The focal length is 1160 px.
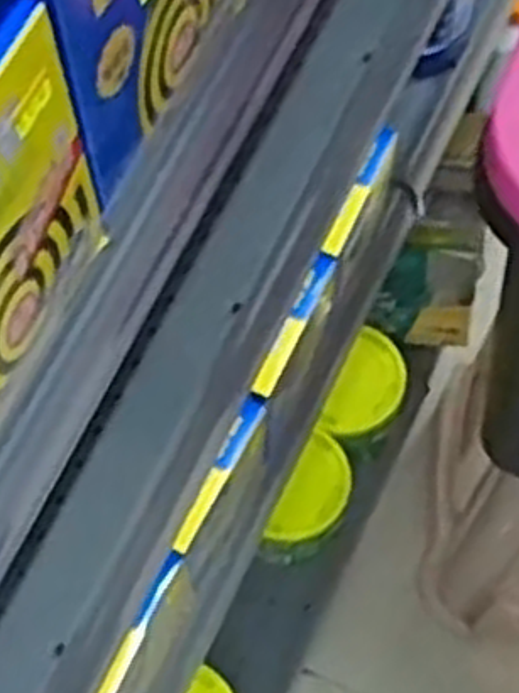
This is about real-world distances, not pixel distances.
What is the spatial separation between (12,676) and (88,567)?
83mm

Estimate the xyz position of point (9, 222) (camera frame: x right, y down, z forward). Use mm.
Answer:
(-84, -41, 396)

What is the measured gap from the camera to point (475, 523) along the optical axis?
4.397 ft

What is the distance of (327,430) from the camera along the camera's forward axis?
4.142 feet

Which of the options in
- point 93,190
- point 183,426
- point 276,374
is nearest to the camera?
point 93,190

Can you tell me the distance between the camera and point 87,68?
1.372 ft

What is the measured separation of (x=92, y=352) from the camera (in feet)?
1.674

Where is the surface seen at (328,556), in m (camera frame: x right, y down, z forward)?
(0.080, 0.243, 1.317)

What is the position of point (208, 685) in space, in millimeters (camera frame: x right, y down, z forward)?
(-52, 344, 1145)

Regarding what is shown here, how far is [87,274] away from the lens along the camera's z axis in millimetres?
476

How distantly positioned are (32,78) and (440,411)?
3.493 ft

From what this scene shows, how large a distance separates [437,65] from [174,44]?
0.728 meters

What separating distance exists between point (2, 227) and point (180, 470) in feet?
1.350

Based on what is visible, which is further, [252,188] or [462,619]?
[462,619]

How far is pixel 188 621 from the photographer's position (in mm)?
902

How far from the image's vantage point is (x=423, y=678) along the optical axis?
4.557ft

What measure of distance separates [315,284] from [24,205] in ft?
1.754

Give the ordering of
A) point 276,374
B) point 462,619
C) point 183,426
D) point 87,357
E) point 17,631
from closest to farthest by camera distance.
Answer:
point 87,357, point 17,631, point 183,426, point 276,374, point 462,619

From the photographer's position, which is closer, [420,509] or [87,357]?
[87,357]

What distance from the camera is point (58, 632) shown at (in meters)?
0.700

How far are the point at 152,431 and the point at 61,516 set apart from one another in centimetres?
9.3

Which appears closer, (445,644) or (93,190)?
(93,190)

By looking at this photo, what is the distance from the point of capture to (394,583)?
1.404 meters
